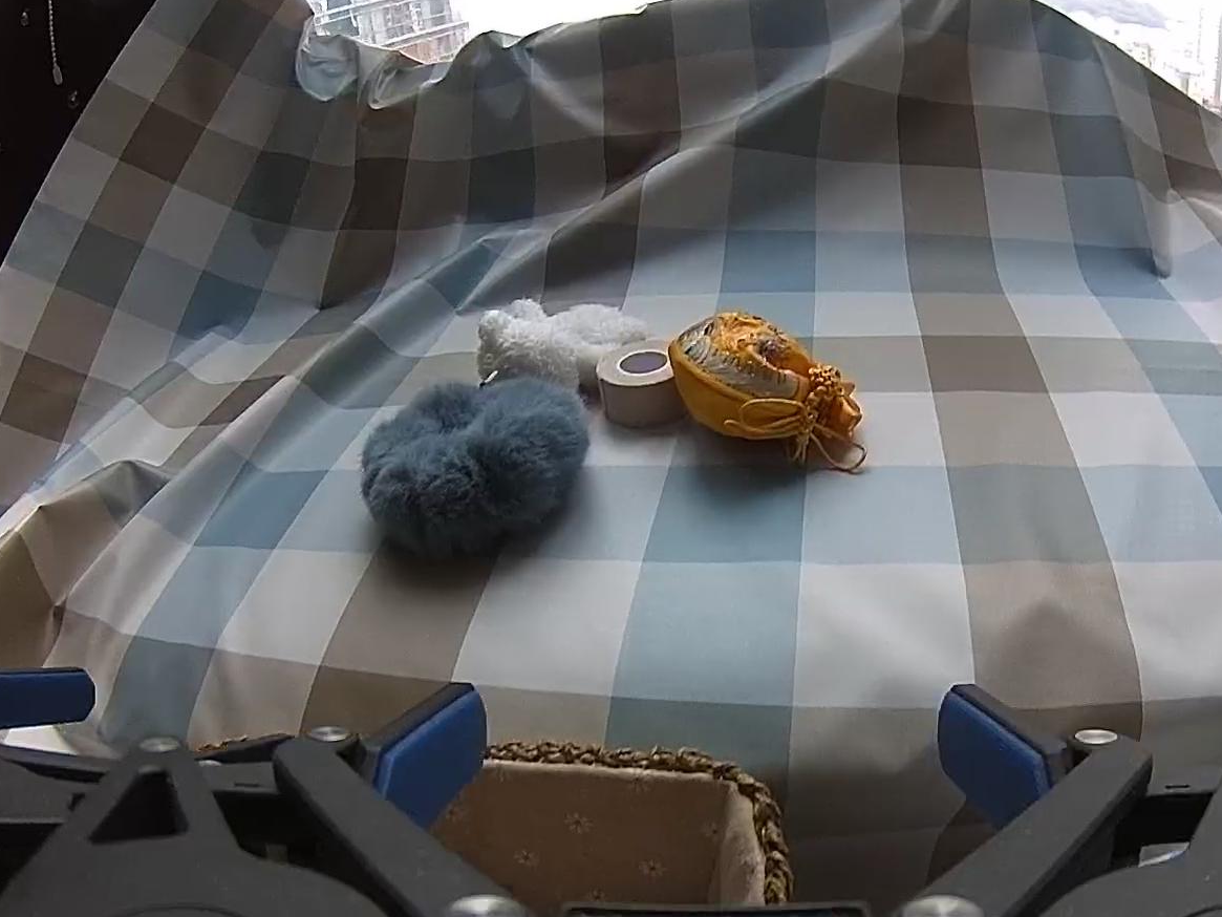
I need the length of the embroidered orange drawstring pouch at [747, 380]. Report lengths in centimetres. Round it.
Around 9 cm, longest side.
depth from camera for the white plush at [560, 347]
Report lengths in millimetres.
Looks like 380 mm.
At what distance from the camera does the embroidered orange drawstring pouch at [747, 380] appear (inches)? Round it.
13 in.
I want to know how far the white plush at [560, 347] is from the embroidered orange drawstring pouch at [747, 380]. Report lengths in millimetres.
roughly 109 mm
